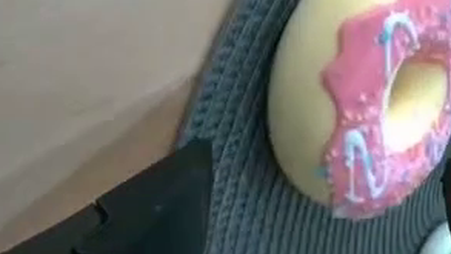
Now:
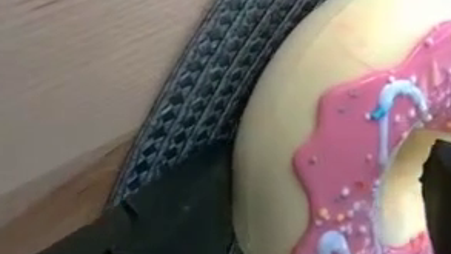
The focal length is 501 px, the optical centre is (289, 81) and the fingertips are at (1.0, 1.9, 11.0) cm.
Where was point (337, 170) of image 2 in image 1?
[355, 81]
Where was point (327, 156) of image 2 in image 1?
[347, 70]
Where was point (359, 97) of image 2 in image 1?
[369, 25]
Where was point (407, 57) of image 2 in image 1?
out of view
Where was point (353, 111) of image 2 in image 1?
[365, 36]
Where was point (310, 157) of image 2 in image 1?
[335, 72]
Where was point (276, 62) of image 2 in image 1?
[301, 7]
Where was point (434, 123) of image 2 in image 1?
[422, 53]
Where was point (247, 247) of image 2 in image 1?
[287, 155]
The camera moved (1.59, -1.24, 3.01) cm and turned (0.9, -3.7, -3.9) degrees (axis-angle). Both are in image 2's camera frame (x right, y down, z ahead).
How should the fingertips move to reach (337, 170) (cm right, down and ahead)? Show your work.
Same point in image 1: (355, 81)
Lens distortion: small
Without the rotation = (355, 81) rotated by (-0.9, 3.7, 3.9) degrees = (388, 95)
Shift in y = 95 - 170 = -75 px
Pixels from centre = 95 - 81 = 14 px
Depth = (focal length · move down - pixels from centre · move ahead) / shift = (501 · (-1.24) - 14 · 3.01) / (-75) = (-621.24 - 42.14) / (-75) = -663.38 / (-75) = 8.8 cm
Right of the camera = (x - centre x) · depth / focal length = (337 - 289) · 8.8 / 501 = 0.8 cm
Down from the camera = (y - centre y) · depth / focal length = (170 - 81) · 8.8 / 501 = 1.6 cm
Offset = (right, down, depth) - fingertips = (0.8, 1.6, 8.8) - (1.0, 1.9, 11.0) = (-0.2, -0.3, -2.2) cm
Between the fingers? maybe
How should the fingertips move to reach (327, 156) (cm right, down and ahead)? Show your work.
Same point in image 1: (347, 70)
Lens distortion: small
Without the rotation = (347, 70) rotated by (-0.9, 3.7, 3.9) degrees = (380, 83)
Shift in y = 83 - 156 = -73 px
Pixels from centre = 83 - 81 = 2 px
Depth = (focal length · move down - pixels from centre · move ahead) / shift = (501 · (-1.24) - 2 · 3.01) / (-73) = (-621.24 - 6.02) / (-73) = -627.26 / (-73) = 8.6 cm
Right of the camera = (x - centre x) · depth / focal length = (327 - 289) · 8.6 / 501 = 0.7 cm
Down from the camera = (y - centre y) · depth / focal length = (156 - 81) · 8.6 / 501 = 1.3 cm
Offset = (right, down, depth) - fingertips = (0.7, 1.3, 8.6) - (1.0, 1.9, 11.0) = (-0.3, -0.6, -2.4) cm
Between the fingers? maybe
